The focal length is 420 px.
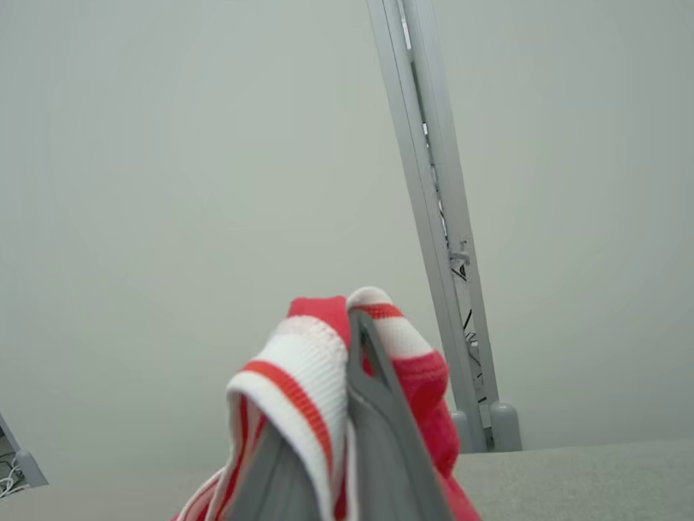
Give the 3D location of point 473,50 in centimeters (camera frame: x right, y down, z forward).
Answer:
(15.0, -24.9, 51.9)

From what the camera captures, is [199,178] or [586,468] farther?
[199,178]

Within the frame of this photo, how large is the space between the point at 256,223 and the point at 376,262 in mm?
187

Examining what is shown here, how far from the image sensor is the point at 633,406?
588mm

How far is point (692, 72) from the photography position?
47.5 cm

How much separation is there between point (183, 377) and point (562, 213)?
653 millimetres

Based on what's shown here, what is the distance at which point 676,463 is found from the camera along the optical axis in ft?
0.966

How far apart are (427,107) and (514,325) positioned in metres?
0.320

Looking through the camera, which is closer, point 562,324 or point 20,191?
point 562,324

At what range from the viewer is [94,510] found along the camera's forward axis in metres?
0.411

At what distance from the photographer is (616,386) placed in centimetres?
58.5

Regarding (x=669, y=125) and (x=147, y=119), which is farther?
(x=147, y=119)

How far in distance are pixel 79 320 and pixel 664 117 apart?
36.76 inches

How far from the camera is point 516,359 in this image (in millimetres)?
608

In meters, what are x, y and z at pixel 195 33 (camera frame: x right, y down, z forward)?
(-0.204, -0.304, 0.575)

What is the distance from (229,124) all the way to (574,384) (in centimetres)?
61.5

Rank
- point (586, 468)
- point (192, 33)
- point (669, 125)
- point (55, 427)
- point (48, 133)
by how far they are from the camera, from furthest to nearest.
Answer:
point (55, 427)
point (48, 133)
point (192, 33)
point (669, 125)
point (586, 468)

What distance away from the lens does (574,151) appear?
0.522 meters

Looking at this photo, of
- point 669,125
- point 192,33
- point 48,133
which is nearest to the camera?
point 669,125

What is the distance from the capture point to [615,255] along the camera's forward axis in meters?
0.541

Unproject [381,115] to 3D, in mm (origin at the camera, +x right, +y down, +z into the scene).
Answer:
(44, -185, 555)

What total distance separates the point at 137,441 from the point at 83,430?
13.2 cm

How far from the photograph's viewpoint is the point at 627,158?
511 millimetres
